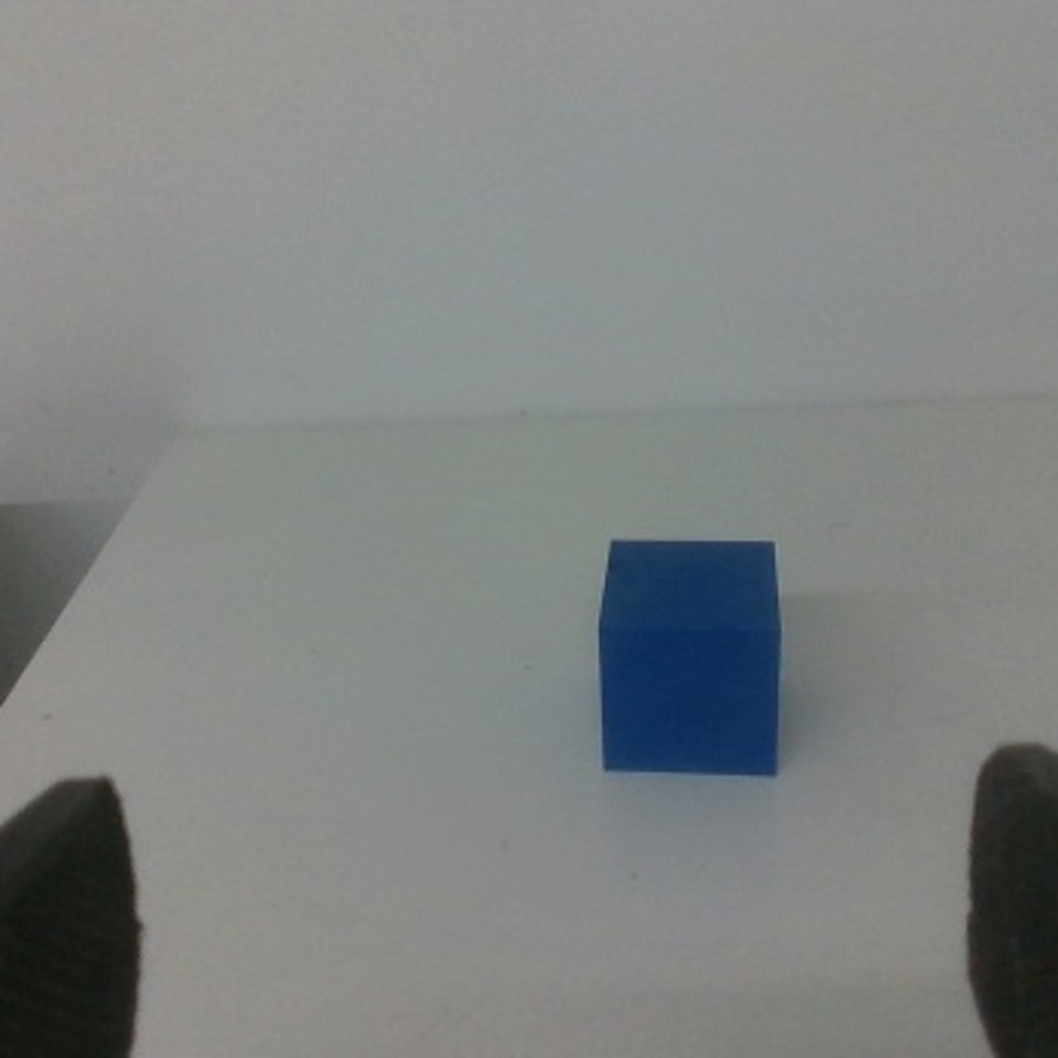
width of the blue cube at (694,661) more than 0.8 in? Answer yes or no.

Yes

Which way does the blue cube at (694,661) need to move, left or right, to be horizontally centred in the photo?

Left

